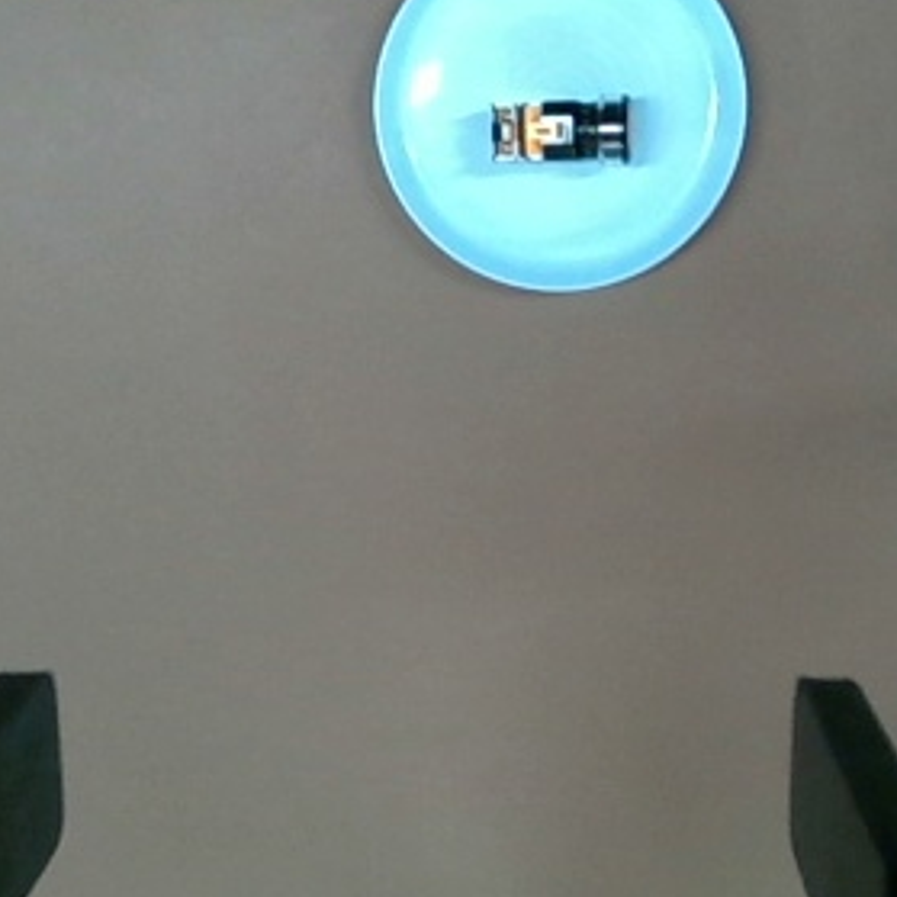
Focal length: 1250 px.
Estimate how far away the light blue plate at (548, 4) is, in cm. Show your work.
Real span ≈ 18.5 cm
Opposite edges: (377, 104), (744, 104)
Apparent span = 744 - 377 = 367 px
Distance = focal length * real span / apparent span = 1250 * 18.5 / 367 = 63.0 cm
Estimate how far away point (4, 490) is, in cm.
67.9
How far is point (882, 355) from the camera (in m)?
0.647
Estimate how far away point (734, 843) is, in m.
0.680
